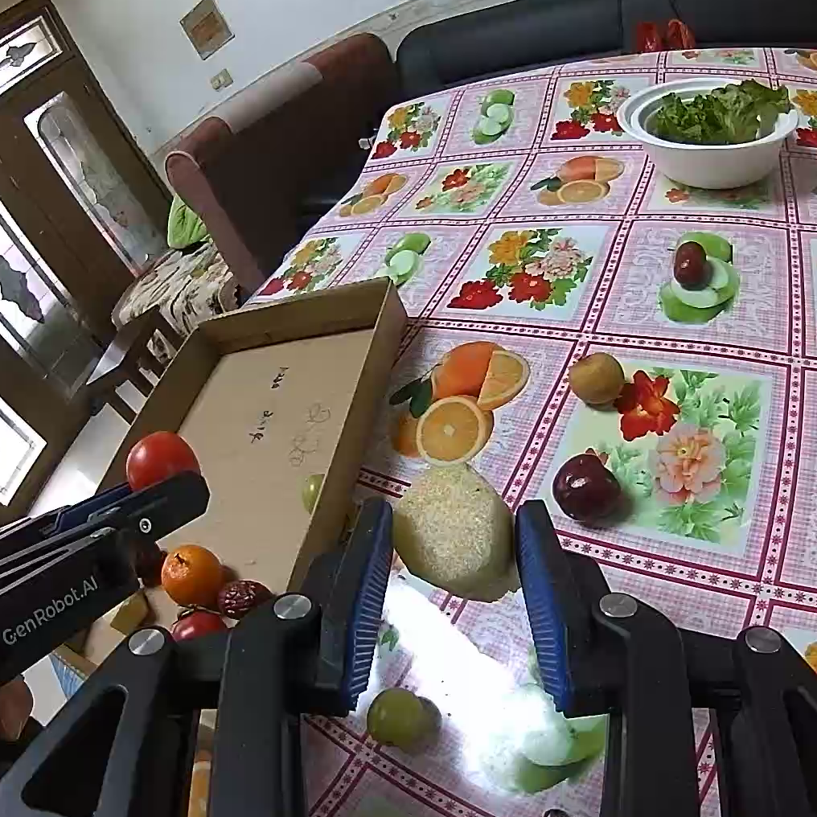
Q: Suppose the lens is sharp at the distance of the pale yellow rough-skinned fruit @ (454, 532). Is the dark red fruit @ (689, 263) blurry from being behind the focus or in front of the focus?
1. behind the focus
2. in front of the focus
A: 1
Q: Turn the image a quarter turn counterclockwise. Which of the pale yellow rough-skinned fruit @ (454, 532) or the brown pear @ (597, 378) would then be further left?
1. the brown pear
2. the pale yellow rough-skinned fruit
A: 1
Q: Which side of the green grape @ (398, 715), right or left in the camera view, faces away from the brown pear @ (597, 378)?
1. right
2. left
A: 2
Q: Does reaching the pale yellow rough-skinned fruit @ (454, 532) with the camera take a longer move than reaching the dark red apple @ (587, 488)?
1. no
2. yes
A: 1
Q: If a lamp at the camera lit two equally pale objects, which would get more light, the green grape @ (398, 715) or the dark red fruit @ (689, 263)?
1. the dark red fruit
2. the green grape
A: 2
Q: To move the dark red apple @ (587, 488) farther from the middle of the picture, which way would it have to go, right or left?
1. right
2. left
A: 1
